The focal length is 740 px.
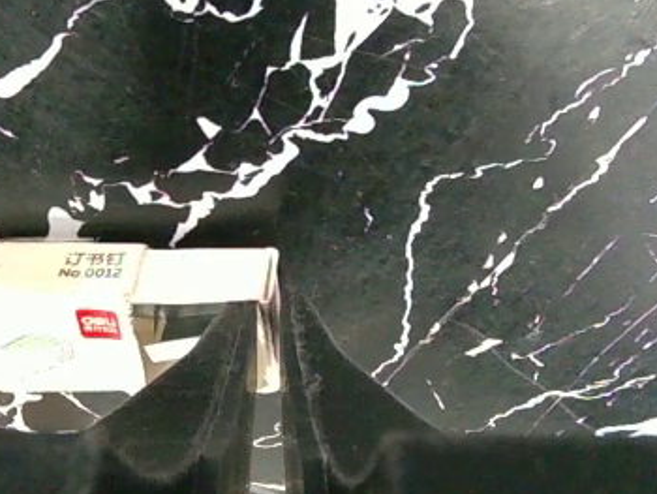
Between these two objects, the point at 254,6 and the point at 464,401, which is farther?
the point at 464,401

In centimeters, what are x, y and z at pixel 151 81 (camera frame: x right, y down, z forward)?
(-3.0, -2.8, 12.1)

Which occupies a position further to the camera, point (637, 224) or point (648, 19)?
point (637, 224)

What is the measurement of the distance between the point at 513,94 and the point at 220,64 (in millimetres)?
49

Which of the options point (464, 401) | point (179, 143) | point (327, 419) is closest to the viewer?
point (327, 419)

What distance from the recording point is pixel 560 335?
17.4 cm

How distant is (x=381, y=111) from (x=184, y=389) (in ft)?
0.195

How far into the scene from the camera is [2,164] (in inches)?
5.26

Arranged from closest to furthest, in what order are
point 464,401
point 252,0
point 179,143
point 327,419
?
point 327,419 → point 252,0 → point 179,143 → point 464,401

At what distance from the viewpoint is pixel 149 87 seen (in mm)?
122

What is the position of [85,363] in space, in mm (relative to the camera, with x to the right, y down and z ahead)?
(-49, 24, 147)

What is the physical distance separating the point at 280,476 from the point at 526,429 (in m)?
0.074

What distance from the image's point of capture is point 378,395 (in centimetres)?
9.4

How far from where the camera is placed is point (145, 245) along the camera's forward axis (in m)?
0.143

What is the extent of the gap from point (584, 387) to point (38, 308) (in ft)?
0.436

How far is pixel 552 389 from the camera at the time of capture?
7.53 inches

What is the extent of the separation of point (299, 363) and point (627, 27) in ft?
0.238

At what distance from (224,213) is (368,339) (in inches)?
2.02

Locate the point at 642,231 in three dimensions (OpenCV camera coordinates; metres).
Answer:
(0.062, -0.003, 0.150)

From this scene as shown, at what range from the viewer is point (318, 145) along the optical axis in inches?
5.20

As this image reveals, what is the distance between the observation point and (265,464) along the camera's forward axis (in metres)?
0.221

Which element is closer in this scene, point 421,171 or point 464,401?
point 421,171

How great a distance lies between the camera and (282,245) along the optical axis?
0.496 feet
